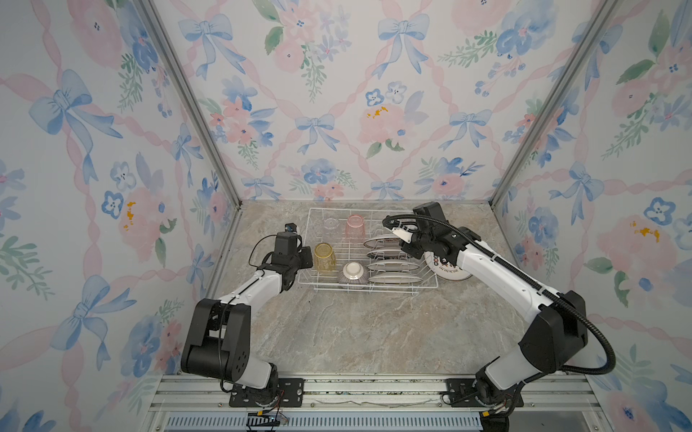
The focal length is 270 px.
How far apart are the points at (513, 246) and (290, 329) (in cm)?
95.7
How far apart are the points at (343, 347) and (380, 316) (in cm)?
15.7
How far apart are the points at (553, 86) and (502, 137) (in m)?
0.204
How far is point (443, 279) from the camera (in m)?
0.965
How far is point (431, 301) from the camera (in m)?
0.937
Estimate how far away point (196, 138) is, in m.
0.959
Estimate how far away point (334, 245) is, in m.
1.079
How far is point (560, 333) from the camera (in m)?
0.433
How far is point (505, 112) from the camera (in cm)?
93.9
